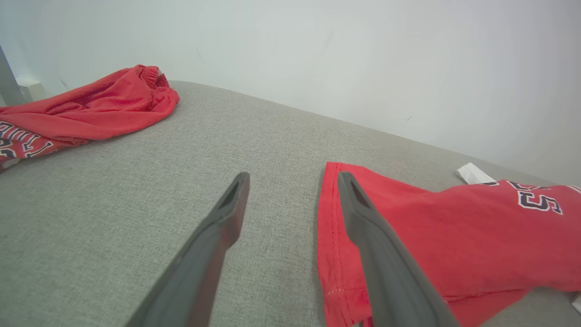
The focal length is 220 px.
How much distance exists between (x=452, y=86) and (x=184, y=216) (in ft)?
2.15

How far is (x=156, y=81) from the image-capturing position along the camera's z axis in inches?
13.64

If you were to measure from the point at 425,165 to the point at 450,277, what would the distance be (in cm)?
21.8

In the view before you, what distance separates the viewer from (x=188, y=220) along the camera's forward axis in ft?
0.63

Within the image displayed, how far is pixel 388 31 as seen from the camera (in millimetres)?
495

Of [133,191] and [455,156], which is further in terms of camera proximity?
[455,156]

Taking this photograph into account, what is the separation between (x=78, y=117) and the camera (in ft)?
0.77

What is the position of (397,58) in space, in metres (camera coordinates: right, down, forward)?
(0.256, -0.275, 0.522)

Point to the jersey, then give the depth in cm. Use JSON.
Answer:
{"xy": [454, 235], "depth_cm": 20.2}

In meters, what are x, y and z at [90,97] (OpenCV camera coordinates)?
(-0.256, -0.096, 0.271)

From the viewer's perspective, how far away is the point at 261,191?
0.752 ft

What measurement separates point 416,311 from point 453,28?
2.121 ft

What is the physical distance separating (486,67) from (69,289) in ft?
2.59

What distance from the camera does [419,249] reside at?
19.0cm

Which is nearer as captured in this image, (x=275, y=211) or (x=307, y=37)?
(x=275, y=211)

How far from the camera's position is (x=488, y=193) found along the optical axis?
23.5 centimetres

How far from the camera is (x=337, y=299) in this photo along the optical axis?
0.519ft

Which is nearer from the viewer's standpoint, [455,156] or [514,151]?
[455,156]
